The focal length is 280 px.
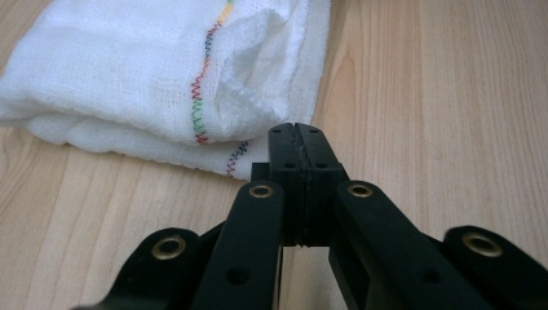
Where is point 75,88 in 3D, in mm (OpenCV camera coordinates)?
(-80, -27, 112)

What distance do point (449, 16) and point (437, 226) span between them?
0.127 m

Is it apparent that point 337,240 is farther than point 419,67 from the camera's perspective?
No

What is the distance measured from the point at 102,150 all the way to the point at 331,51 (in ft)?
0.414

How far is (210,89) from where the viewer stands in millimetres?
108

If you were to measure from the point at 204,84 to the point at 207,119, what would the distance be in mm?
14

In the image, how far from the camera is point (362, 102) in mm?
140

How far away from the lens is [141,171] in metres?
0.127

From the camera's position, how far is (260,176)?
0.294 feet

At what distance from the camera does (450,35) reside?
158 mm

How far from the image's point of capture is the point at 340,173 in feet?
0.256

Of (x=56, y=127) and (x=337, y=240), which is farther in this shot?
(x=56, y=127)

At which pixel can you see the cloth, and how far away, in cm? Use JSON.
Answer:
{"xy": [128, 71], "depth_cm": 11.4}

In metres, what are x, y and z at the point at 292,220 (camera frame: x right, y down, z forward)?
(0.005, 0.019, 0.082)

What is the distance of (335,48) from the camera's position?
155 mm

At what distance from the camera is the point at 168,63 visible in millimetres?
114

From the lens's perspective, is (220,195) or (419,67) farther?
(419,67)

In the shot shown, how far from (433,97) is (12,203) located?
0.664 feet
